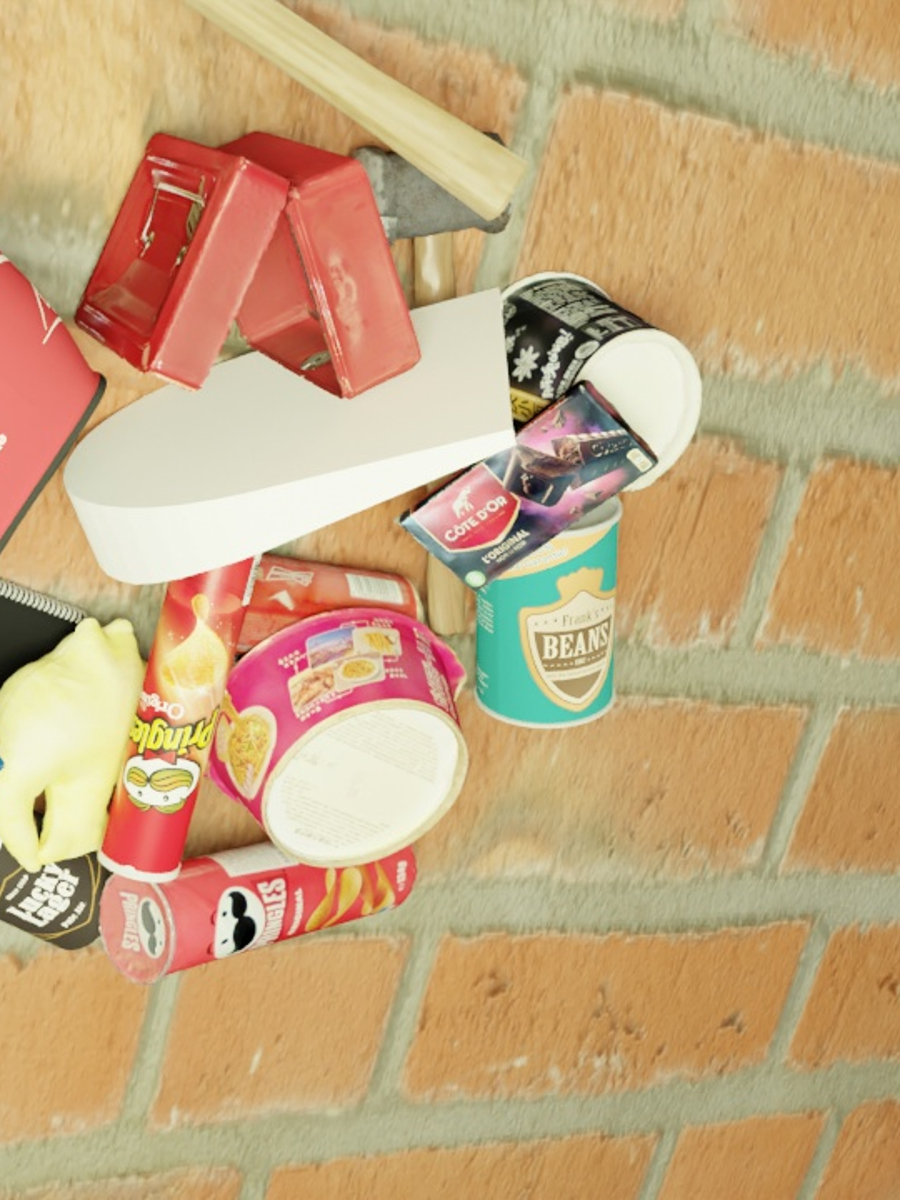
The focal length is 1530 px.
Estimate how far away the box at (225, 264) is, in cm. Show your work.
Opposite edges: (74, 314), (410, 314)
Actual span ~ 18.8 cm
Span in pixels = 410 - 74 = 336 px
Distance from the camera = focal length * actual span / span in pixels = 1530 * 18.8 / 336 = 85.6 cm
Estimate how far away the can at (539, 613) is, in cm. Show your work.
Opposite edges: (590, 512), (581, 725)
Actual span ~ 14.7 cm
Span in pixels = sqrt((590 - 581)**2 + (725 - 512)**2) = 213 px
Distance from the camera = focal length * actual span / span in pixels = 1530 * 14.7 / 213 = 105.6 cm
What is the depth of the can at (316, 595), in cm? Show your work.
Opposite edges: (234, 633), (421, 596)
Actual span ~ 12.4 cm
Span in pixels = sqrt((421 - 234)**2 + (633 - 596)**2) = 191 px
Distance from the camera = focal length * actual span / span in pixels = 1530 * 12.4 / 191 = 99.3 cm
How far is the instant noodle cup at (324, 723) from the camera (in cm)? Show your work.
Opposite edges: (209, 757), (469, 757)
Actual span ~ 16.7 cm
Span in pixels = 469 - 209 = 260 px
Distance from the camera = focal length * actual span / span in pixels = 1530 * 16.7 / 260 = 98.3 cm
